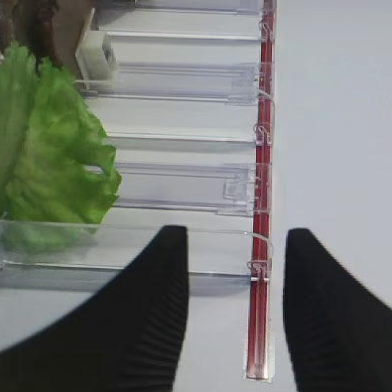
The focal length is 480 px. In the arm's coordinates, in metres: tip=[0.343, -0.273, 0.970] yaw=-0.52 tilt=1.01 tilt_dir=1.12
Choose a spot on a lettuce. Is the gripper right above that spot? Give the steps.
Lettuce: at (33, 152)
Where the gripper would land: (270, 387)
Offset right in the image: about -0.129 m
Offset up in the image: about 0.113 m
Image right, in the arm's axes = (cos(yaw), sin(yaw)) = (cos(-0.52), sin(-0.52)) = (0.868, -0.497)
Image up, in the arm's axes = (-sin(yaw), cos(yaw)) = (0.497, 0.868)
Move = offset right * image right + offset up * image up = -0.129 * (0.868, -0.497) + 0.113 * (0.497, 0.868) = (-0.056, 0.162) m
Goal = tip + move = (0.343, -0.273) + (-0.056, 0.162) = (0.287, -0.111) m
Distance to move = sqrt((-0.056)^2 + 0.162^2) = 0.171 m
Lined up (within 0.02 m)? 0.171 >= 0.02, so no
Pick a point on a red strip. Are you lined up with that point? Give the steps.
Red strip: at (265, 127)
Where the gripper would land: (270, 387)
Offset right in the image: about 0.002 m
Offset up in the image: about 0.182 m
Image right, in the arm's axes = (cos(yaw), sin(yaw)) = (cos(-0.52), sin(-0.52)) = (0.868, -0.497)
Image up, in the arm's axes = (-sin(yaw), cos(yaw)) = (0.497, 0.868)
Move = offset right * image right + offset up * image up = 0.002 * (0.868, -0.497) + 0.182 * (0.497, 0.868) = (0.092, 0.157) m
Goal = tip + move = (0.343, -0.273) + (0.092, 0.157) = (0.435, -0.116) m
Distance to move = sqrt(0.092^2 + 0.157^2) = 0.182 m
Lined up (within 0.02 m)? 0.182 >= 0.02, so no
